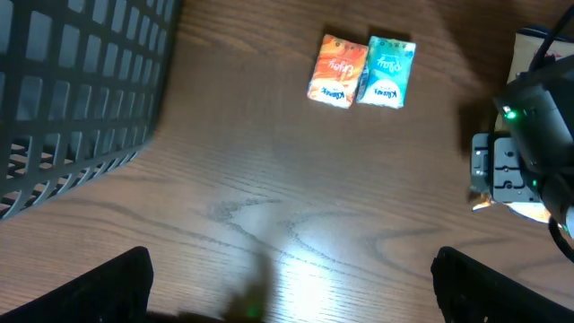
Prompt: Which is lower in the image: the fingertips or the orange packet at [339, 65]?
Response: In the image, the fingertips appear lower than the orange packet at [339, 65].

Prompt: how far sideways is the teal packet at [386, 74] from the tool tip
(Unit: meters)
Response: 0.108m right, roughly.

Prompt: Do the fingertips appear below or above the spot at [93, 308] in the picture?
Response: The fingertips appear above the spot at [93, 308] in the picture.

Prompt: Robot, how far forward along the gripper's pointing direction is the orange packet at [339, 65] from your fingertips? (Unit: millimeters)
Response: The orange packet at [339, 65]: 275mm.

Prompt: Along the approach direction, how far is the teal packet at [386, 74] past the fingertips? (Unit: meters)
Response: 0.265m more.

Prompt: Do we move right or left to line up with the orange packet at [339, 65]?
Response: Right, as far as I can tell.

